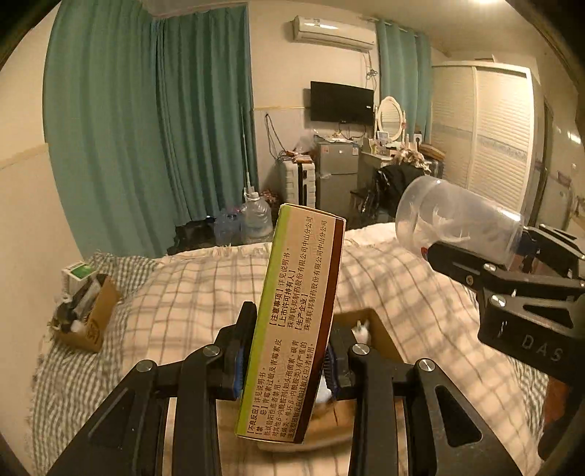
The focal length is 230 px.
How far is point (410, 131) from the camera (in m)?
2.134
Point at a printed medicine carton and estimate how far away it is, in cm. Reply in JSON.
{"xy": [296, 311], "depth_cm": 8.4}
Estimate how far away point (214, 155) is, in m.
2.079
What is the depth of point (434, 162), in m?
2.018
